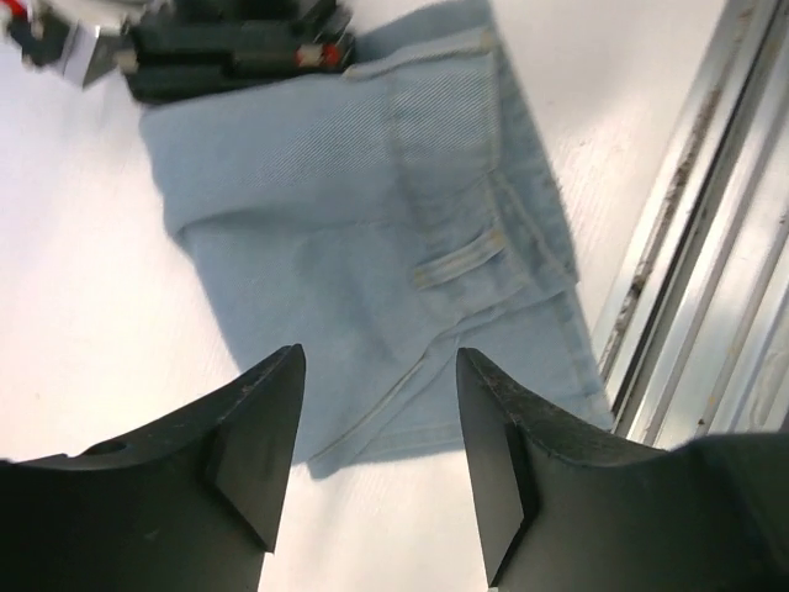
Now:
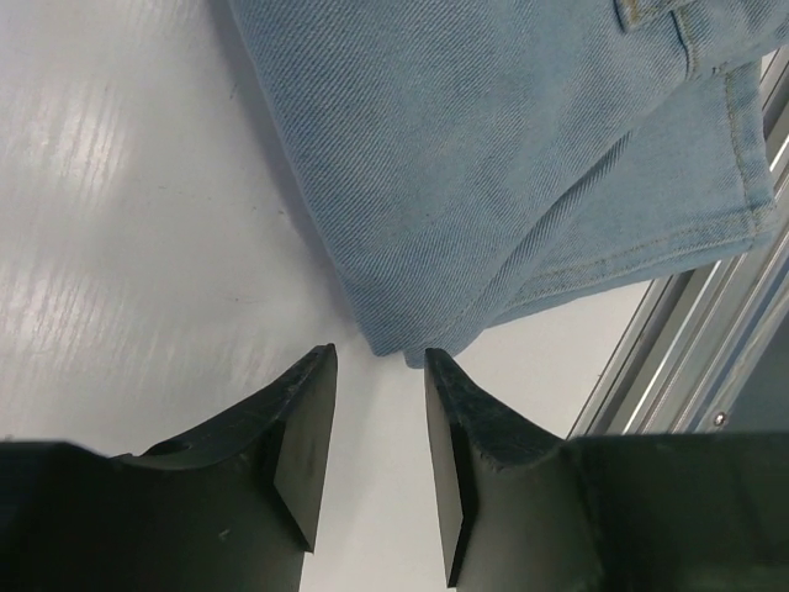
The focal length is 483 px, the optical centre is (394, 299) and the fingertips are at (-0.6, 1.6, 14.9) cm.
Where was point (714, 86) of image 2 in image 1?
[544, 308]
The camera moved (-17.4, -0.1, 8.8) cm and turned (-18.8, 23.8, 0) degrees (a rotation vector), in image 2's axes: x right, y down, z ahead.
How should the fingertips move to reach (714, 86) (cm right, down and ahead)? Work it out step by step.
Same point in image 1: (544, 308)
Lens distortion: small
With the camera's turn undone = (544, 308) rotated by (18.8, -23.8, 0) degrees = (339, 145)
Disparity in x = 339 - 714 = -375 px
Pixels from centre = 339 - 394 = -55 px
Depth = (focal length · move right - pixels from centre · move ahead) / disparity = (483 · (-17.4) - (-55) · 8.8) / (-375) = (-8404.2 - (-484)) / (-375) = -7920.2 / (-375) = 21.1 cm
Right of the camera ≈ 14.2 cm
Down from the camera ≈ -9.4 cm
Offset = (right, down, depth) - fingertips = (14.2, -9.4, 21.1) - (-0.6, 1.6, 14.9) = (14.8, -11.0, 6.2) cm
Between the fingers? no
